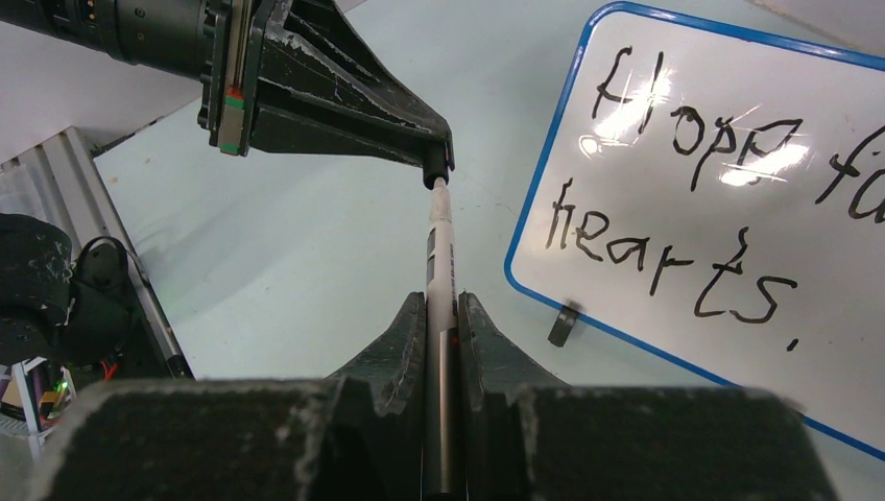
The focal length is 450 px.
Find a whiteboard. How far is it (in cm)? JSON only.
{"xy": [698, 229], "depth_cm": 28.9}
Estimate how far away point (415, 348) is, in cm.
9.8
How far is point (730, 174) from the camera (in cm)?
27.2
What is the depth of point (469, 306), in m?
0.131
